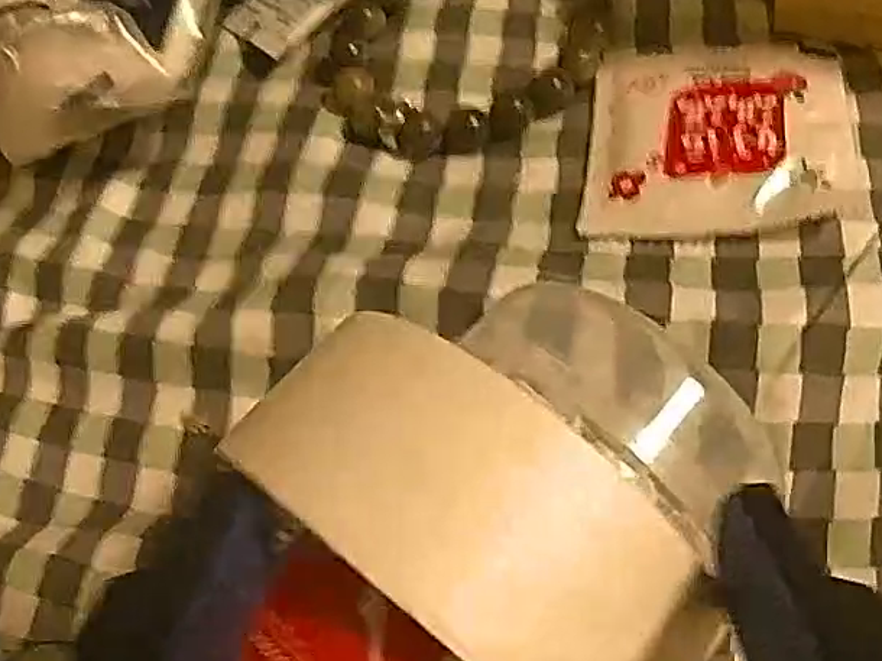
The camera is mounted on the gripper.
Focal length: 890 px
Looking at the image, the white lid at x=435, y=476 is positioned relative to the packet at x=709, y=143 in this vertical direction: down.
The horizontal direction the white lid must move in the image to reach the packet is right.
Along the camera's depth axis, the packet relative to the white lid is farther.
